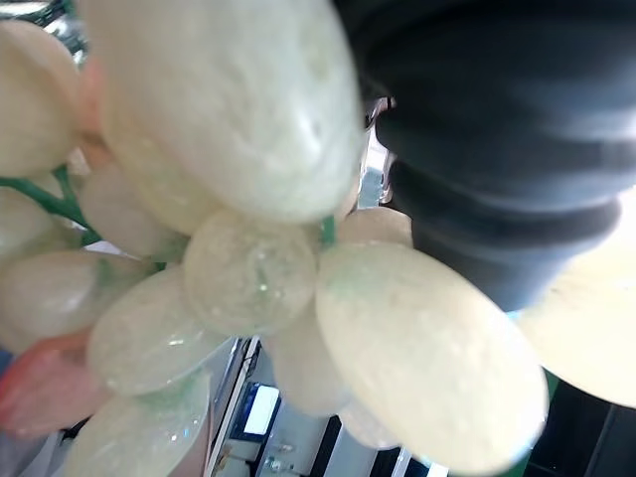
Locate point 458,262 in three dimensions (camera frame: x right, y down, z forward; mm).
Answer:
(28, 1, 64)

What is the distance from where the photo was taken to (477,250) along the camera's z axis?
0.197 feet

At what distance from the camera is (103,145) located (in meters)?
0.076

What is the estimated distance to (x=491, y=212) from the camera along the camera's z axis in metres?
0.056

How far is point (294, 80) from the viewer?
49 millimetres

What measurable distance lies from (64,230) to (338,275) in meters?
0.078

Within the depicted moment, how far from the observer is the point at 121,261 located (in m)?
0.086

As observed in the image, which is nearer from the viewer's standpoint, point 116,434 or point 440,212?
point 440,212

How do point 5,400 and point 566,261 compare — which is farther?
point 5,400

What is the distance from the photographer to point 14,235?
8.1cm

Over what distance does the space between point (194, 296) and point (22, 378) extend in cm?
5.6

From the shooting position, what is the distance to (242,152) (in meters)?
0.055

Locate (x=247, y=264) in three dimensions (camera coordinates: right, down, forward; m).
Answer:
(-0.017, 0.002, 0.069)

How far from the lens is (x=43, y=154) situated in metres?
0.077

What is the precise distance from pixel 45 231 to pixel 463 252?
4.20 inches

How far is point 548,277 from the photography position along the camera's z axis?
0.210ft

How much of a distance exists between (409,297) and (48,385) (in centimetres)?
9.5

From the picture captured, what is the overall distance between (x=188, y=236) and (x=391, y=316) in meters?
0.053

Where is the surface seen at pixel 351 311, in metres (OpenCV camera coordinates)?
(0.006, 0.013, 0.070)

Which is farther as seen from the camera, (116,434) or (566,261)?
(116,434)
